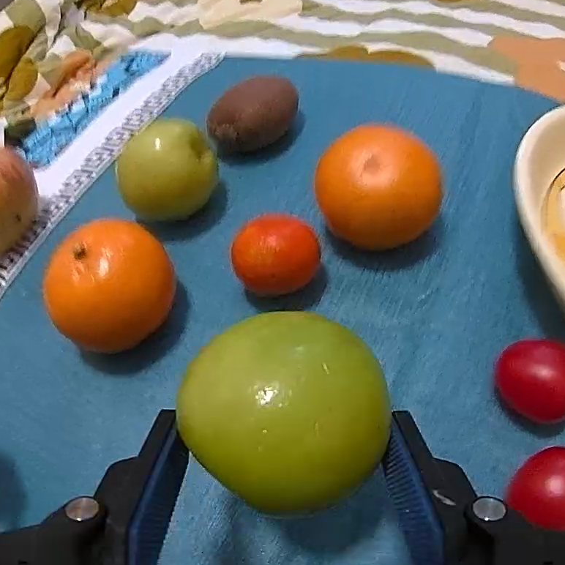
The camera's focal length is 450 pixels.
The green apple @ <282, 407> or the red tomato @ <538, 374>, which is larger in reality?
the green apple
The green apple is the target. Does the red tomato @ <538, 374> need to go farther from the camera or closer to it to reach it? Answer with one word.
closer
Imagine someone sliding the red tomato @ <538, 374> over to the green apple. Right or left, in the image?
left
